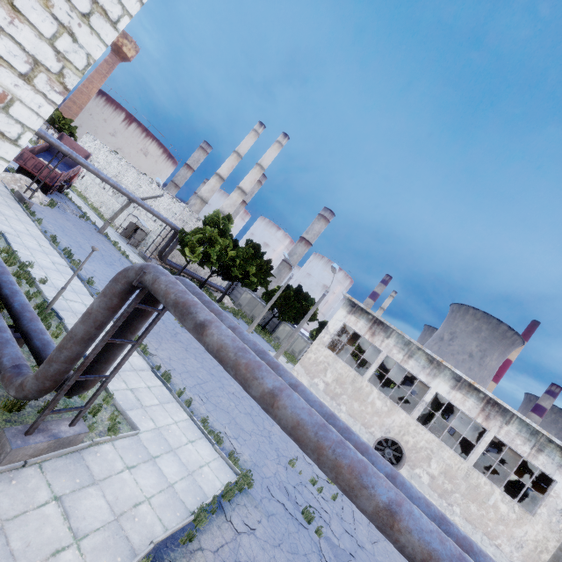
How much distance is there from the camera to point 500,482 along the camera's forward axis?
93.1 feet

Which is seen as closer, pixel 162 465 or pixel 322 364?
pixel 162 465

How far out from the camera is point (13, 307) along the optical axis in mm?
8773

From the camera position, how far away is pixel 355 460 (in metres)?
4.14

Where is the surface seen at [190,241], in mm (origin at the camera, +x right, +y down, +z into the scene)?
(-9410, -4046, 29094)

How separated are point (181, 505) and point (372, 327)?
59.8 feet

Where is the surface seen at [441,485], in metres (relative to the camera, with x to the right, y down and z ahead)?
(10.76, 13.70, 18.86)

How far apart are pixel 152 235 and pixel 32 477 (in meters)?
31.5

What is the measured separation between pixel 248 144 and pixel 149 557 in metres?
64.7

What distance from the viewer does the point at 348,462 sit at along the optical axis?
4.11m

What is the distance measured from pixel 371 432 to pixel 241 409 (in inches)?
428

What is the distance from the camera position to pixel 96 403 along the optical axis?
9258 mm

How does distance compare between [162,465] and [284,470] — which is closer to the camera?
[162,465]

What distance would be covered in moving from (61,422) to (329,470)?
22.9 feet

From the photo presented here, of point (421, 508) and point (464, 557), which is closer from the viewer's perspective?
point (464, 557)

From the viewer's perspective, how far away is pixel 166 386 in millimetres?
12844

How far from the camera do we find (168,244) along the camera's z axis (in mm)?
33969

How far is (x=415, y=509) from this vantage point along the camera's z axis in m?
3.88

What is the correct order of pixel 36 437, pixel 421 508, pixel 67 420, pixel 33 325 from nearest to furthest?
1. pixel 421 508
2. pixel 36 437
3. pixel 67 420
4. pixel 33 325

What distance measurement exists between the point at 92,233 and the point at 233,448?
2503 centimetres

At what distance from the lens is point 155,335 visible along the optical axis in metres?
16.8

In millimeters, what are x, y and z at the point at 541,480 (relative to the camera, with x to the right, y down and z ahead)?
(28463, 21839, 30719)

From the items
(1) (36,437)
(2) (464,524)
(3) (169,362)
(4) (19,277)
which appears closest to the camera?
(1) (36,437)
